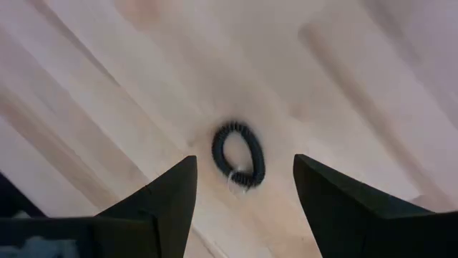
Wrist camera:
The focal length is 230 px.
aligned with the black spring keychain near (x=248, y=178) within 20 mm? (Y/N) N
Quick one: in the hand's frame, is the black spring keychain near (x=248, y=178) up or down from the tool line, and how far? 5.3 cm down
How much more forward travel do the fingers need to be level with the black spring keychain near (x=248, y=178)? 7.3 cm
